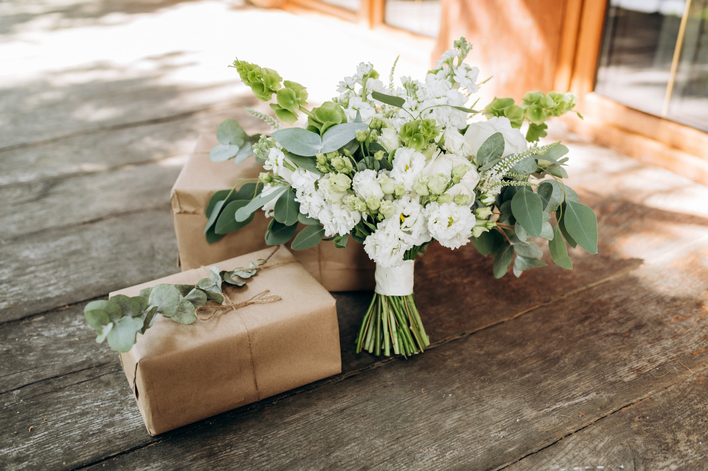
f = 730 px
(1) Is the bouquet stem at (392,327) nearer to the camera than the eucalyptus sprig at (161,302), or the other way round? Tell me briefly.
Solution: It looks like the eucalyptus sprig is nearer.
(2) Before I pick it up, is the bouquet stem at (392,327) wider than 0.1 metres? Yes or no?
Solution: No.
(3) What does the bridal bouquet at (405,180) measure across? Tell me briefly.
Solution: It measures about 0.400 metres.
(4) Depth estimate for the brown paper package at (234,347), please. Tell me briefly.
Solution: I'd estimate 0.768 metres.
(5) What's the distance from my viewpoint to the bridal bouquet at (405,180)? Tell me briefly.
Solution: The depth is 0.717 metres.
(6) Among the eucalyptus sprig at (161,302) and the twine bow at (238,305), which one is larger lengthwise? Tell me briefly.
Solution: The eucalyptus sprig is bigger in reality.
